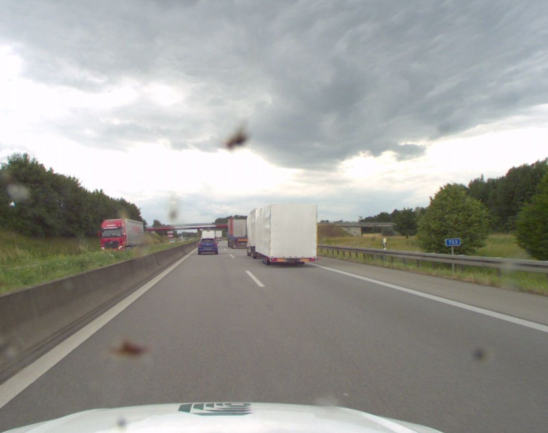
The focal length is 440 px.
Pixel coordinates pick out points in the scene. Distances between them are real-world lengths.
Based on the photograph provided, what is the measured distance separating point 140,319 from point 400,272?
1207 cm

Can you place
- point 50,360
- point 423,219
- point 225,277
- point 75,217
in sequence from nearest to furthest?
point 50,360 < point 225,277 < point 423,219 < point 75,217

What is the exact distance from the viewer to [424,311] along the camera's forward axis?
881 centimetres

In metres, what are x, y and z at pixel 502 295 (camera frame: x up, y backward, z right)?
(-1.84, -11.17, 5.18)

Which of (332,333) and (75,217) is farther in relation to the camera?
(75,217)

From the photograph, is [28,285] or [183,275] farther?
[183,275]

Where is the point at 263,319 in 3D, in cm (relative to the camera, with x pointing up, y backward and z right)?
(-182, -782, -25)

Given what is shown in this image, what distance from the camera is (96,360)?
203 inches

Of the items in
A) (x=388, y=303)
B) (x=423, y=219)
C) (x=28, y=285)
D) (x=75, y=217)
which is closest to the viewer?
(x=28, y=285)

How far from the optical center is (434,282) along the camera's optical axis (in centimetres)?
1388

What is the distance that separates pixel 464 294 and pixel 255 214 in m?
17.7

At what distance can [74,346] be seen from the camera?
578 centimetres

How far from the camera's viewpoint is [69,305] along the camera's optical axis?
24.8 ft

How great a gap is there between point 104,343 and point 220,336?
1706 millimetres

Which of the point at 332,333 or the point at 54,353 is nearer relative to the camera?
the point at 54,353

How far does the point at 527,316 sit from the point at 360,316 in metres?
2.91

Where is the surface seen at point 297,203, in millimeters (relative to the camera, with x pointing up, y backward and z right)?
(511, -20066, 846)

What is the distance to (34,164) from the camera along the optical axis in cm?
5379

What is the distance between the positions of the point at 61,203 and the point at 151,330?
6074cm

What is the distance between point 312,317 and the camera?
26.8ft

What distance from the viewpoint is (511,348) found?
614 cm

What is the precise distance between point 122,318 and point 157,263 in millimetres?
12469

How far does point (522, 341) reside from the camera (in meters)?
6.54
